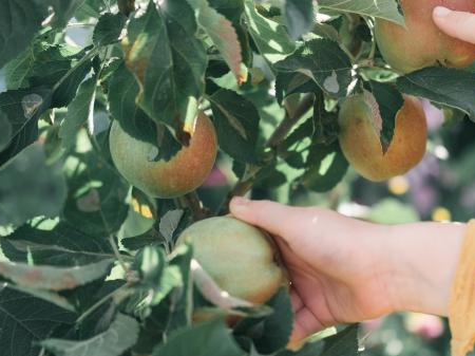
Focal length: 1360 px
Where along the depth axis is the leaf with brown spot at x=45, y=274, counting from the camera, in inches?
Its depth is about 29.3 in.
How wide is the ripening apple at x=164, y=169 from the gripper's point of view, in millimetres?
Maybe 67 mm.
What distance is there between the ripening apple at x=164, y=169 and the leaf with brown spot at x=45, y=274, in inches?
approx 6.4 in
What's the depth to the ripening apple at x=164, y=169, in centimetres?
It's about 88.6 cm away.
